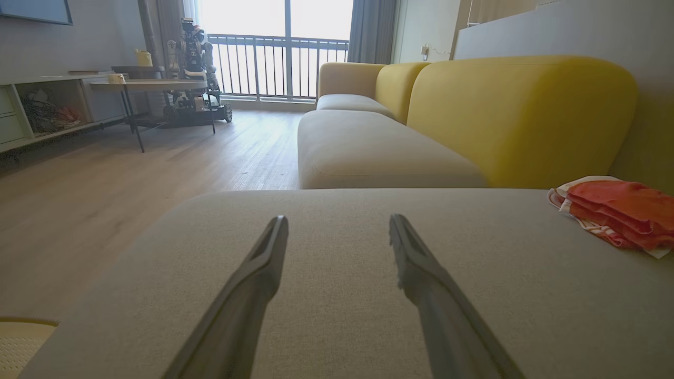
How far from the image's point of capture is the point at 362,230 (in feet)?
1.25

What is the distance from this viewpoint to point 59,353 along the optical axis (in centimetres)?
22.1

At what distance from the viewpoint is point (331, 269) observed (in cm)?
30.9

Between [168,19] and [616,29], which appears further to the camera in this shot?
[168,19]

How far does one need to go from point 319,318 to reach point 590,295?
1.019ft

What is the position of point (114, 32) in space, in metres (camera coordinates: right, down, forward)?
(-2.237, -1.513, 2.495)

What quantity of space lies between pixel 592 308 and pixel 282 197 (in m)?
0.46

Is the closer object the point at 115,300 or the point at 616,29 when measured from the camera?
the point at 115,300

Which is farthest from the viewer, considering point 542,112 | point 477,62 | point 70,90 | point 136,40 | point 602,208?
point 136,40

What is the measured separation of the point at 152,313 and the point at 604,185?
0.68 metres

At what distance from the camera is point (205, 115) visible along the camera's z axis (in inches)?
104.96

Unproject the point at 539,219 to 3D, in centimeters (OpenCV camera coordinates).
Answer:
(34.4, 6.4, 42.6)

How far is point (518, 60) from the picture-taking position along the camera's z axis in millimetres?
797

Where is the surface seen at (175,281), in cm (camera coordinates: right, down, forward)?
(-18.4, 11.6, 29.3)

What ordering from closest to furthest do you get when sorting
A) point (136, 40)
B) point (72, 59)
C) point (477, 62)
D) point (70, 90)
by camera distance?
1. point (477, 62)
2. point (70, 90)
3. point (72, 59)
4. point (136, 40)

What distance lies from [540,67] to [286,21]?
3.63 meters

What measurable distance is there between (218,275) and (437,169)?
69.7cm

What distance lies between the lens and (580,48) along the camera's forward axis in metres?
0.87

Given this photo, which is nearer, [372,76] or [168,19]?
[372,76]

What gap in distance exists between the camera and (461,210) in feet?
1.46

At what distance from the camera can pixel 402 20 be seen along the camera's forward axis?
2987mm

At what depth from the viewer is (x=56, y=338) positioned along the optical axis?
23.9 cm

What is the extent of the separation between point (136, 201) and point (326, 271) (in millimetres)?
1342
